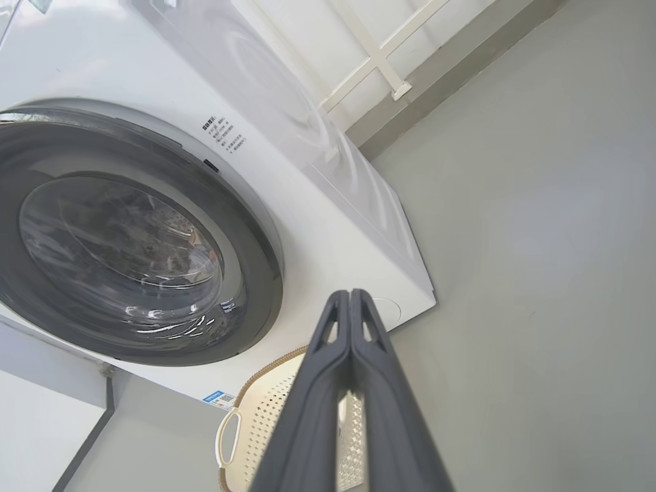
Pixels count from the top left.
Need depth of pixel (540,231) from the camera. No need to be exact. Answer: 55 centimeters
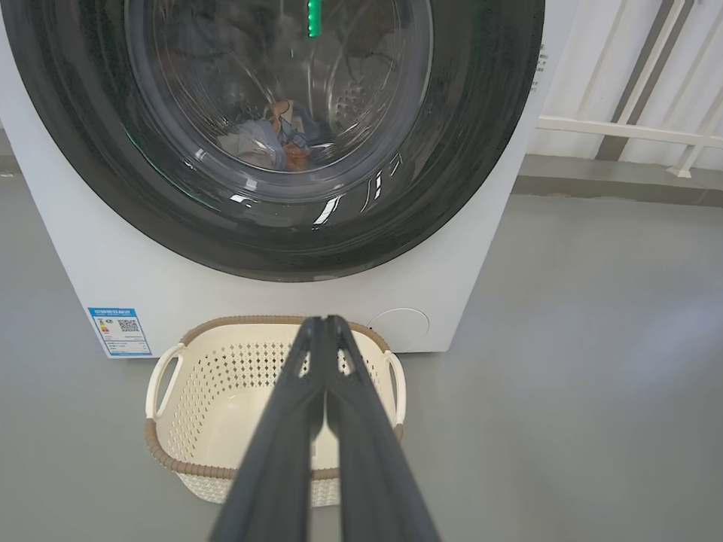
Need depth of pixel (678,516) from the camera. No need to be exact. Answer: 48 centimeters
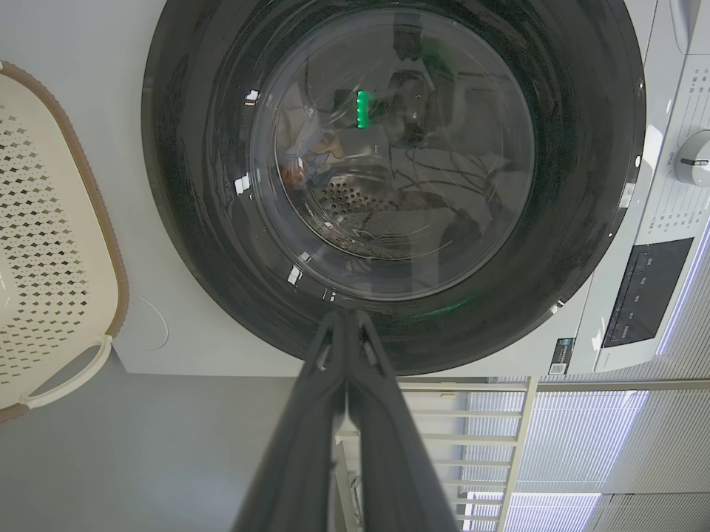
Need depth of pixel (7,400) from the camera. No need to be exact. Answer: 29 centimeters
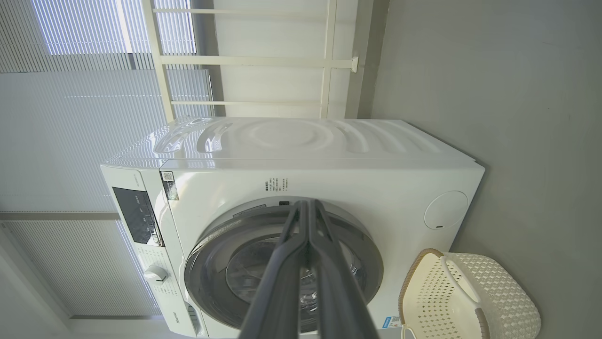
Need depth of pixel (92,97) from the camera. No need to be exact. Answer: 106 centimeters
